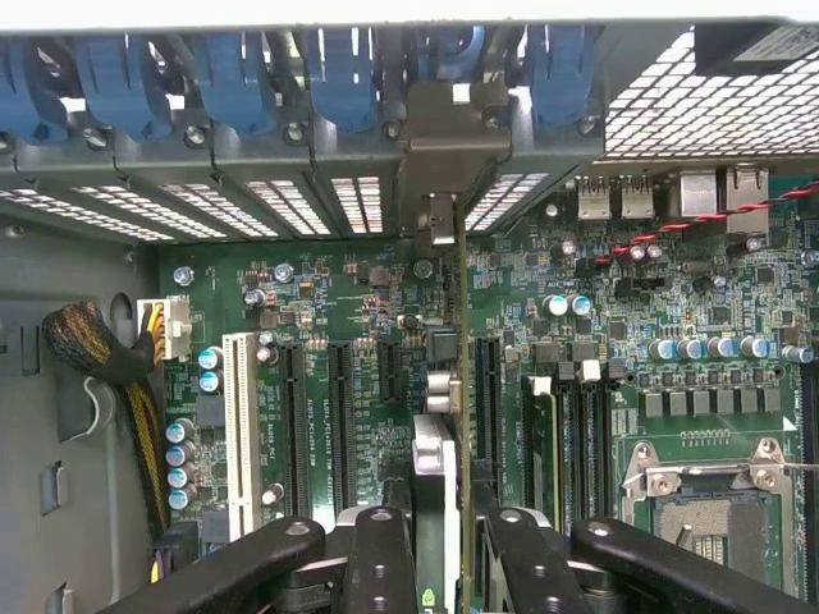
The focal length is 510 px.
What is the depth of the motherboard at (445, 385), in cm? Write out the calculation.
Real size ≈ 28.0 cm
Edge pixels: (166, 375), (810, 400)
Apparent size = √((810 − 166)² + (400 − 375)²) = 644 px
Depth = focal length × real size / apparent size = 510 × 28.0 / 644 = 22.2 cm
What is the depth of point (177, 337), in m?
0.195
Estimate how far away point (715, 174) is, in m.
0.193
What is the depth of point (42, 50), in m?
0.092
